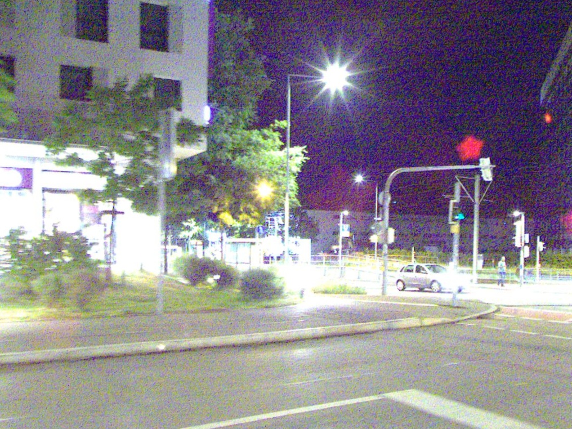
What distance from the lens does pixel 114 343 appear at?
7363 millimetres

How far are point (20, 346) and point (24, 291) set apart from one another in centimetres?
592

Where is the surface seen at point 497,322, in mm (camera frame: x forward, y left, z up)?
(12377, -4499, -2245)

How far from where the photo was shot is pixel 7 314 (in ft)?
29.3

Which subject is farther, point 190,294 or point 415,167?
point 415,167

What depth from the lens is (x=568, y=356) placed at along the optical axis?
849 cm

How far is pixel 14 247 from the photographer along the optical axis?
1162cm

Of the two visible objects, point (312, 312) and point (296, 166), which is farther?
point (296, 166)

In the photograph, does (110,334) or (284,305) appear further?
(284,305)

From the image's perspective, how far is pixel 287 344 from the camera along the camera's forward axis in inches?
334

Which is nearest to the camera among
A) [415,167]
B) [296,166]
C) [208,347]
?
[208,347]

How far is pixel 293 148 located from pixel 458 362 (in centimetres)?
2779

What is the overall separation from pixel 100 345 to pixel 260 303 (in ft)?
17.5

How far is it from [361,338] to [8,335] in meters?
5.55

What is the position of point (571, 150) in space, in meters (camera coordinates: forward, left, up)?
(63.93, -30.33, 6.46)

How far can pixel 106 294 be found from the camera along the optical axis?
1271 cm

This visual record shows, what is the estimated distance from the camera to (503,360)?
25.6 feet

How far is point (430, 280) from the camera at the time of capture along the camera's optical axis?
2834 cm

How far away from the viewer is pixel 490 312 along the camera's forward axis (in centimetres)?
1471

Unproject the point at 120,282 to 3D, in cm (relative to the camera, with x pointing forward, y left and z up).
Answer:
(1510, 467, -182)

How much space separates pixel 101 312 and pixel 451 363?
610 cm

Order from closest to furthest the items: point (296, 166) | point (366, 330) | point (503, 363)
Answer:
1. point (503, 363)
2. point (366, 330)
3. point (296, 166)

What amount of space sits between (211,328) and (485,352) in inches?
165
